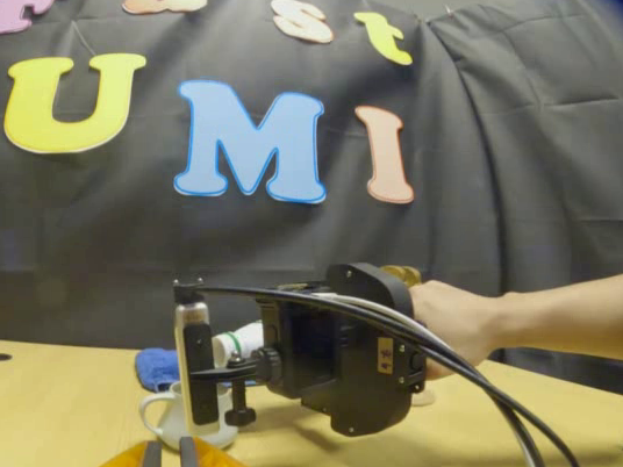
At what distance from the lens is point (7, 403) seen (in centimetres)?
31.1

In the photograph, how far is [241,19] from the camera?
2.976 ft

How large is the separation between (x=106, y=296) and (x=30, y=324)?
0.648 feet

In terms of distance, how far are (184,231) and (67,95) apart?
47.0 centimetres

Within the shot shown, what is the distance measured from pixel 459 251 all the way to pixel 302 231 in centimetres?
52.2

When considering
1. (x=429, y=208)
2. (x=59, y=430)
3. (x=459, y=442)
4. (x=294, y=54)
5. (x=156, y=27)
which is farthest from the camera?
(x=429, y=208)

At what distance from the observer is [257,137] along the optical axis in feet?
2.855

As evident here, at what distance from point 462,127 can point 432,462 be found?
114.8 cm

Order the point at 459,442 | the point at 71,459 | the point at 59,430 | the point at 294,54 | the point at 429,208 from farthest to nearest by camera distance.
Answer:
1. the point at 429,208
2. the point at 294,54
3. the point at 459,442
4. the point at 59,430
5. the point at 71,459

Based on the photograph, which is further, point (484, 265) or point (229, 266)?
point (484, 265)

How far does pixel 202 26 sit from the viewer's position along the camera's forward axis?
86.1 centimetres

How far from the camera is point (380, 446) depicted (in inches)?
14.00

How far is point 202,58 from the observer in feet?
2.779

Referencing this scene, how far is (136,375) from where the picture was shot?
536 mm

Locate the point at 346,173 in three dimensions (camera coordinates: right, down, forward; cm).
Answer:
(9.9, -17.3, 96.4)

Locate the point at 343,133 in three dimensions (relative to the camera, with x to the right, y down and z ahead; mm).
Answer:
(102, -299, 976)

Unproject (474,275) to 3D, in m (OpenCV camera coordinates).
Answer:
(0.536, 0.125, 1.109)

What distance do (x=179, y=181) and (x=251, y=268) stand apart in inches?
10.76

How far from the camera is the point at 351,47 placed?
3.405 feet

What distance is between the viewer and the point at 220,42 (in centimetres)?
87.2

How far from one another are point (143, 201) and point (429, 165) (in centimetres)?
81.1

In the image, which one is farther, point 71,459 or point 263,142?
point 263,142

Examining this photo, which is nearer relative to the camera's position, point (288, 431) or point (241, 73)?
point (288, 431)
